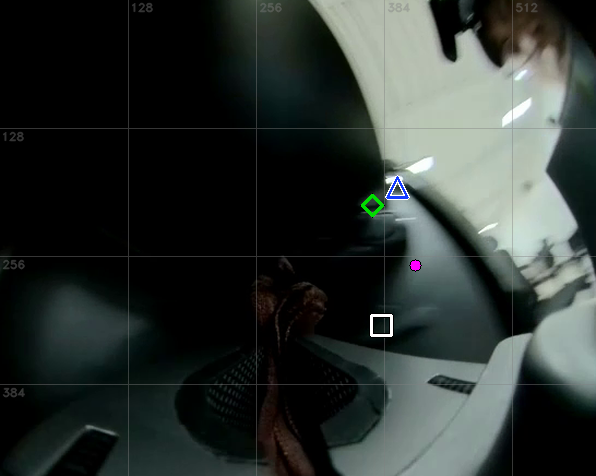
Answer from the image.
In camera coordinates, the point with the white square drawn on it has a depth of 4.9 inches.
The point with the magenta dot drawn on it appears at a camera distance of 5.6 inches.
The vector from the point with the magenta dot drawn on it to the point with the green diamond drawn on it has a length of 3.3 inches.
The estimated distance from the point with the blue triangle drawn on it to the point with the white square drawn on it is 7.4 inches.
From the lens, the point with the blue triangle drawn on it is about 8.5 inches away.
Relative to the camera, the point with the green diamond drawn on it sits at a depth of 7.5 inches.
